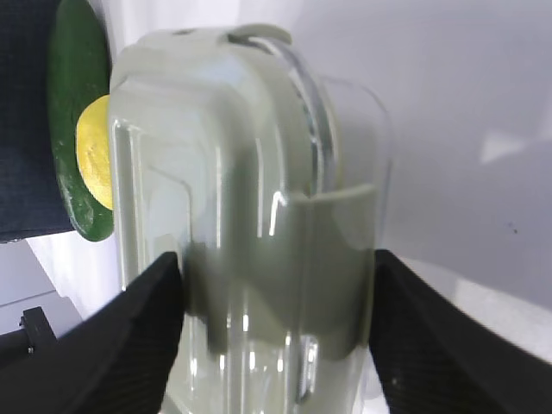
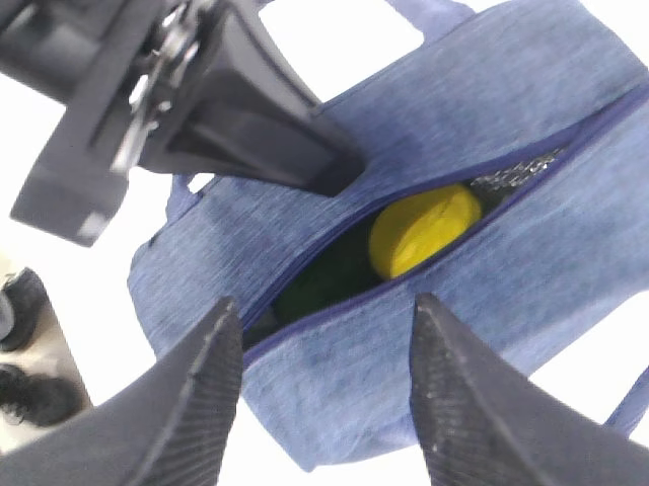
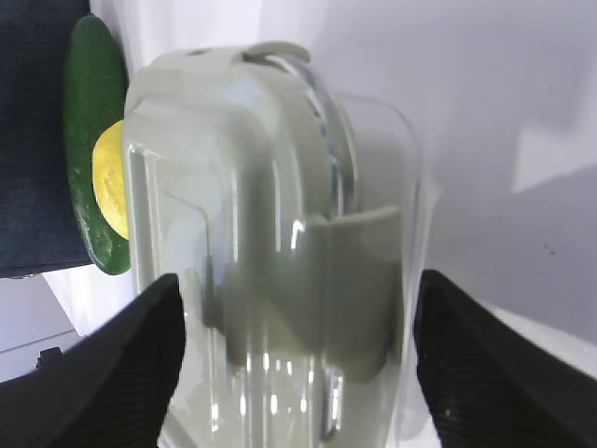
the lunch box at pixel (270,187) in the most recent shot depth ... 4 in
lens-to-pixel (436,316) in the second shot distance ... 4 in
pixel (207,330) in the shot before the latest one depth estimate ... 4 in
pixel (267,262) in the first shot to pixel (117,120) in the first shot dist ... 3 in
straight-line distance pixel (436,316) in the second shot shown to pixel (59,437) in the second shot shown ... 3 in
